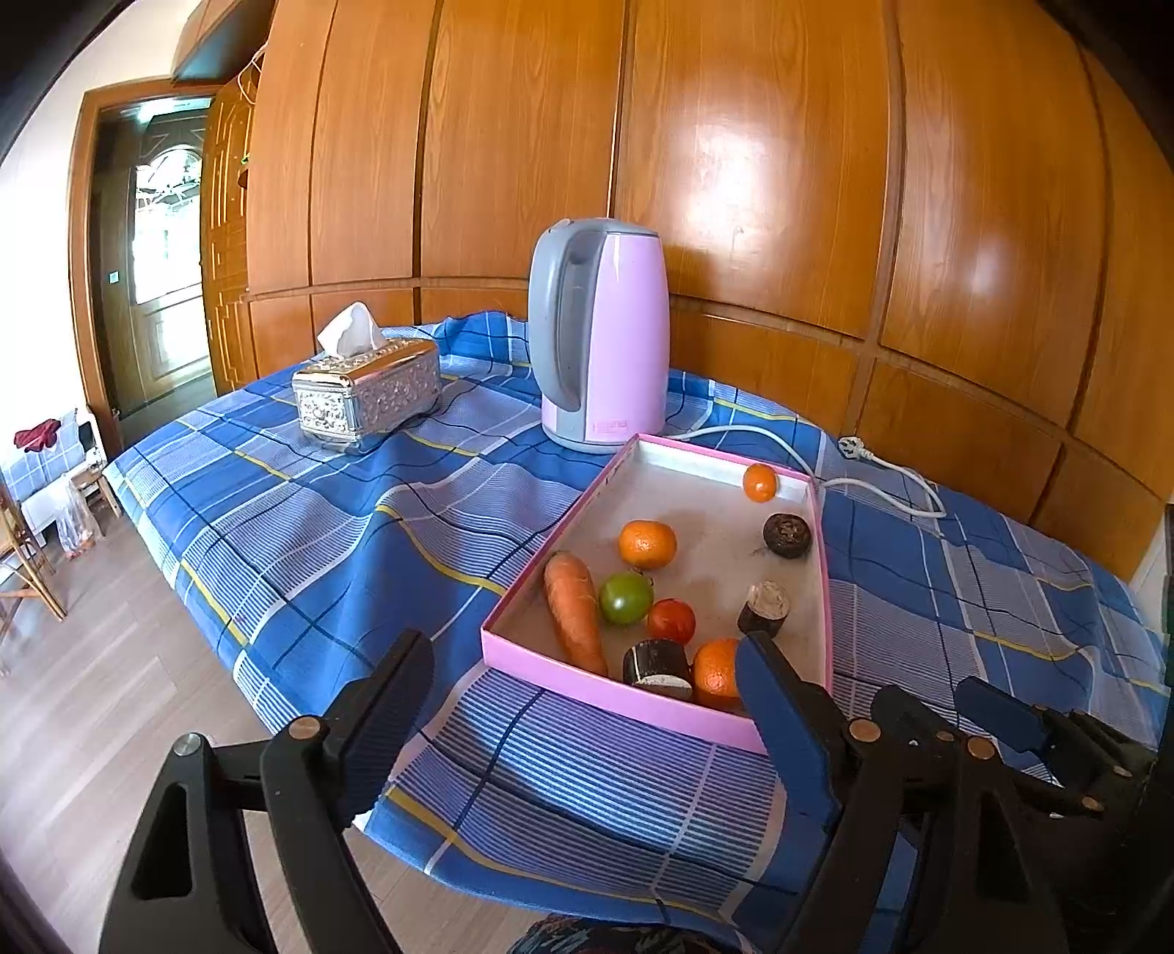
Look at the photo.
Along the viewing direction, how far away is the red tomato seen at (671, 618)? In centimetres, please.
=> Approx. 25.3cm.
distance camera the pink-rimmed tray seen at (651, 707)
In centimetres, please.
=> Approx. 20.1cm.
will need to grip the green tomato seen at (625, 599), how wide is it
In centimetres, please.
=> Approx. 3.3cm.
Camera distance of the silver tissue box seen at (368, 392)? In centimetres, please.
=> Approx. 44.7cm.
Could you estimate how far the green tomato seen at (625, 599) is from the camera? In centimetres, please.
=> Approx. 26.0cm.
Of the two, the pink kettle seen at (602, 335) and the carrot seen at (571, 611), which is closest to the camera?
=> The carrot.
